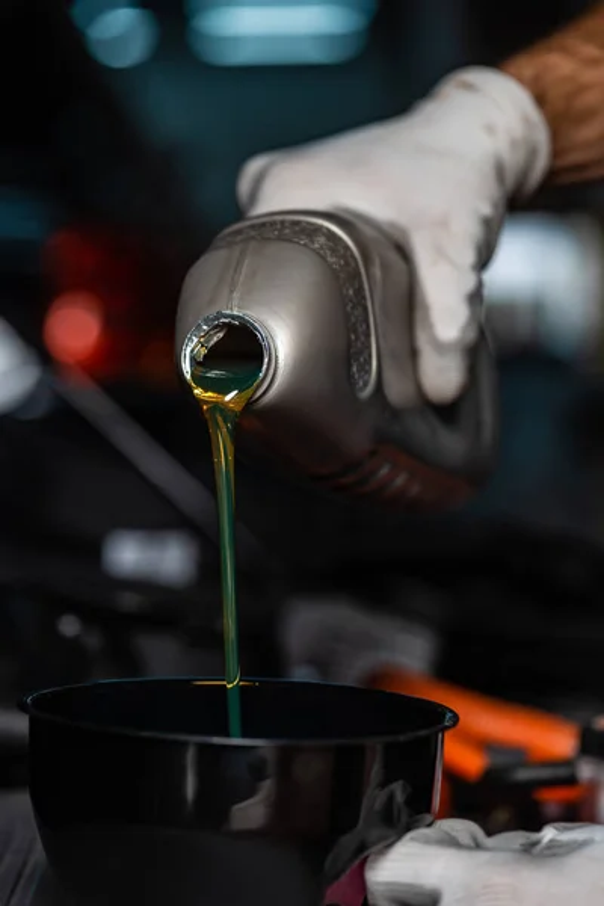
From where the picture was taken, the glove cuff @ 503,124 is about 115.2cm away.
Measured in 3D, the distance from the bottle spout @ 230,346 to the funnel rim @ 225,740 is 20.2cm.
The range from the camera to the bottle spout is 86.3cm.
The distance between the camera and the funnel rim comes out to 71.1cm.
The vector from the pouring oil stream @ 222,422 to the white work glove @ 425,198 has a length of 26.1cm.
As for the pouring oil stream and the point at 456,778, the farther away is the point at 456,778.
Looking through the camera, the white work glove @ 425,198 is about 107.1cm away.
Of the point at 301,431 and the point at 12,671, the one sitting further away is the point at 12,671.
